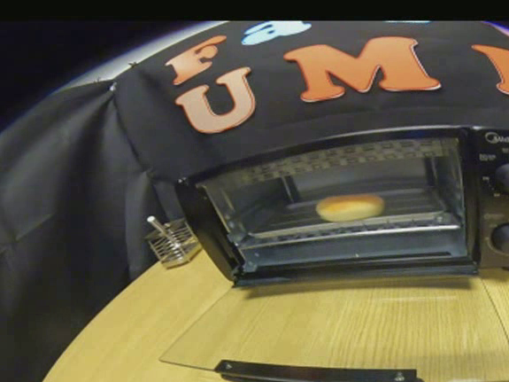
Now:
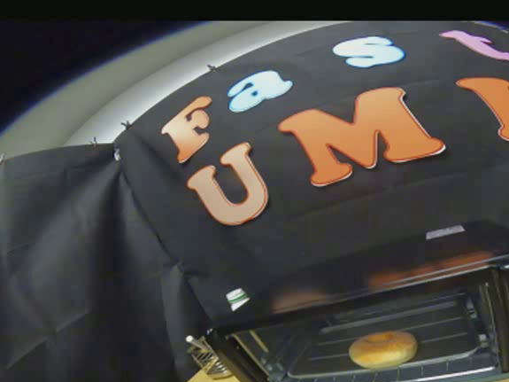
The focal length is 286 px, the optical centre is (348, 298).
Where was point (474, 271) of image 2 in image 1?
[444, 129]
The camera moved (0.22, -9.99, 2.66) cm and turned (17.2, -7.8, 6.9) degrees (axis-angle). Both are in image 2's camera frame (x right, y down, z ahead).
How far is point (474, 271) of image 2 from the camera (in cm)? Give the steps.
Match in image 1: (444, 129)
Lens distortion: too large to triangulate
Estimated depth ≈ 20.7 cm
